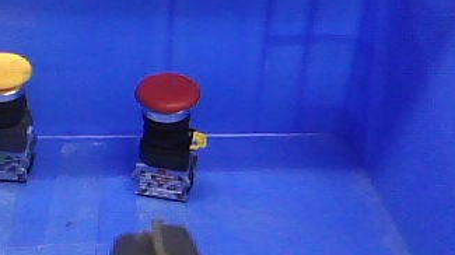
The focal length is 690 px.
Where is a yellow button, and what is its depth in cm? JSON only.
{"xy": [2, 73], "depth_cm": 41.4}
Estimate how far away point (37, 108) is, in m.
0.476
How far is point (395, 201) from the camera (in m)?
0.417
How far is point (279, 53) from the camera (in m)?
0.464
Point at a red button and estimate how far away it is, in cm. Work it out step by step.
Position in the image: (167, 91)
Opposite edges: (136, 93), (199, 93)
Span in pixels = 199 - 136 = 63 px
Actual span ≈ 3.7 cm
Depth = focal length · actual span / span in pixels = 690 · 3.7 / 63 = 40.5 cm
